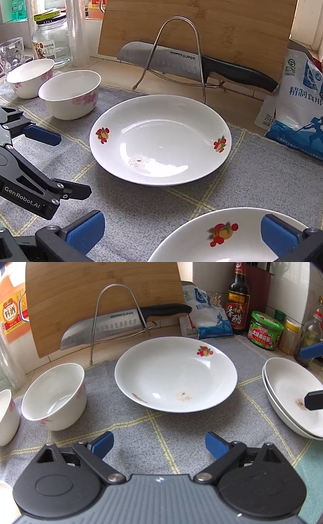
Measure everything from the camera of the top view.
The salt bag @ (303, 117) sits 31.3cm from the camera.
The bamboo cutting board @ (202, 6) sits 37.1cm from the camera.
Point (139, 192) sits 27.3cm from the camera.
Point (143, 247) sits 21.9cm from the camera.
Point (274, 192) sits 26.9cm from the camera.
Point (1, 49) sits 48.9cm from the camera.
